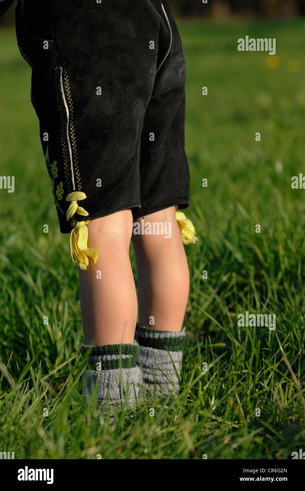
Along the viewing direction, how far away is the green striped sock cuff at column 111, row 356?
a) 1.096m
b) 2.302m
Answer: a)
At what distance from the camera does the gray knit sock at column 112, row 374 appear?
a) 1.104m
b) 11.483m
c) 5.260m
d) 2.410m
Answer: a)
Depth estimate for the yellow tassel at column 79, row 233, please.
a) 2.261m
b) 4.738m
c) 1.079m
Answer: c)
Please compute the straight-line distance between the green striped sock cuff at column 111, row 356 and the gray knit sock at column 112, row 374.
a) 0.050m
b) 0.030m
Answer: b)
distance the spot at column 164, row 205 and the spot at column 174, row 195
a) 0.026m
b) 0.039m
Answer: a)
